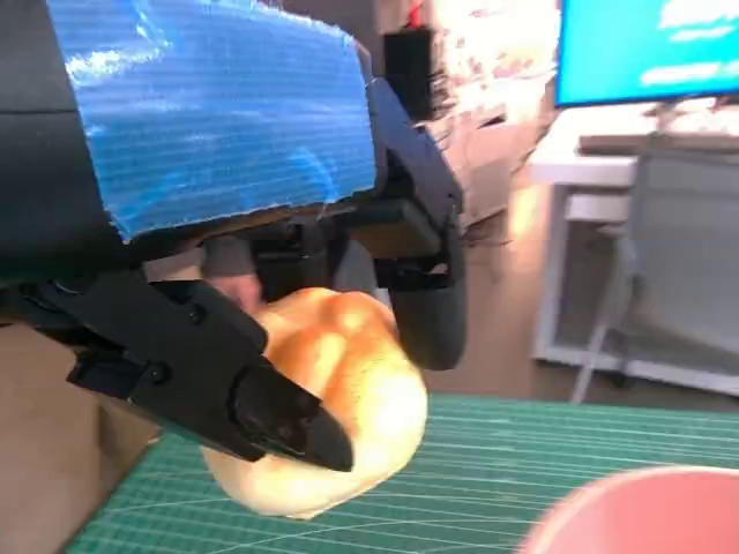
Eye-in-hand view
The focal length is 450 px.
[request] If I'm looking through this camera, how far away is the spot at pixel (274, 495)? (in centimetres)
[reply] The camera is 12.0cm from the spot at pixel (274, 495).
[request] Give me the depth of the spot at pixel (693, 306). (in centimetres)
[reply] Approximately 91.3cm.
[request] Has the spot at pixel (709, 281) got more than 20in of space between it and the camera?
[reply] yep
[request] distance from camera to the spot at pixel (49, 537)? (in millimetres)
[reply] Its depth is about 274mm.
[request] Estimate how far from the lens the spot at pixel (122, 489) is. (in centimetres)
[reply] 31.2cm from the camera.
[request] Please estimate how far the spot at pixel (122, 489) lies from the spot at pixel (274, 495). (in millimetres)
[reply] They're about 257mm apart.
